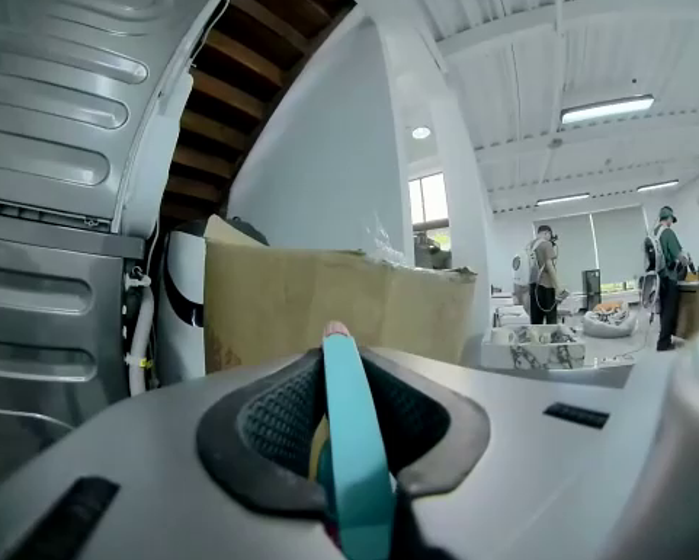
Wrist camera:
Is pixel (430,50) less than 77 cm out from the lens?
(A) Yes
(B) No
(B) No
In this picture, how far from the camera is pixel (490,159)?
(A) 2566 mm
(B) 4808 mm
(A) 2566 mm
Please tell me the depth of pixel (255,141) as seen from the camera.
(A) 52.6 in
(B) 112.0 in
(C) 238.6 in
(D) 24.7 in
(A) 52.6 in
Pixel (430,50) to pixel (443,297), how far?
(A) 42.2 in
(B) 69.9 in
(B) 69.9 in
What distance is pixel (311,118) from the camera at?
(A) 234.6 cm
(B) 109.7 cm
(B) 109.7 cm
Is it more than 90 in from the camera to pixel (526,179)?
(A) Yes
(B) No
(A) Yes
